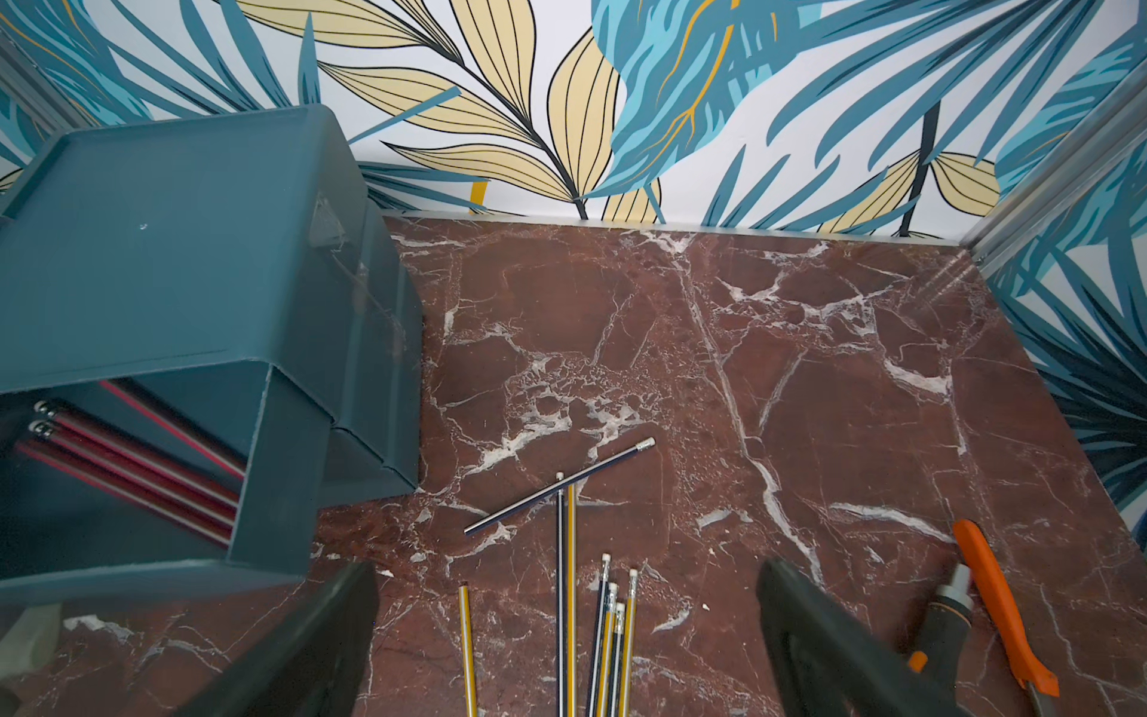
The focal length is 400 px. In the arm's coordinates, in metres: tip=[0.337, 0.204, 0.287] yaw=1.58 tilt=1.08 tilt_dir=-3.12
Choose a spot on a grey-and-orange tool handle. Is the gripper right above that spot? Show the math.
Grey-and-orange tool handle: at (934, 658)
Where the gripper would land: (570, 635)
Offset right in the picture: about 0.257 m
Offset up in the picture: about -0.012 m
Picture right, in the arm's axes = (cos(yaw), sin(yaw)) = (cos(1.58), sin(1.58)) = (-0.009, 1.000)
Picture up, in the arm's axes = (-sin(yaw), cos(yaw)) = (-1.000, -0.009)
Move = offset right * picture right + offset up * picture up = 0.257 * (-0.009, 1.000) + (-0.012) * (-1.000, -0.009) = (0.010, 0.257) m
New position = tip + move = (0.337, 0.204) + (0.010, 0.257) = (0.347, 0.461) m
Distance to move = sqrt(0.010^2 + 0.257^2) = 0.257 m
Lined up (within 0.02 m)? 0.257 >= 0.02, so no
